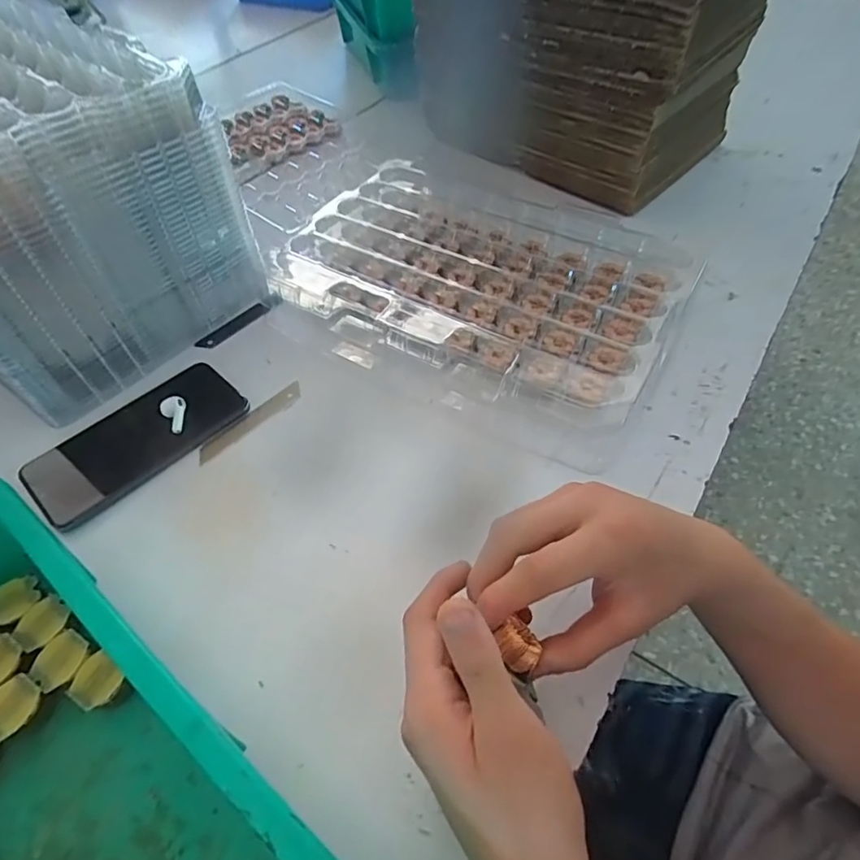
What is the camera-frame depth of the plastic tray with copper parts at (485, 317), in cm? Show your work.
Opposite edges: (306, 222), (656, 371)
True span across the line of sight ≈ 35.6 cm
Apparent span = √((656 - 306)² + (371 - 222)²) = 380 px
Focal length ≈ 530 px
Depth = focal length × true span / apparent span = 530 × 35.6 / 380 = 49.7 cm
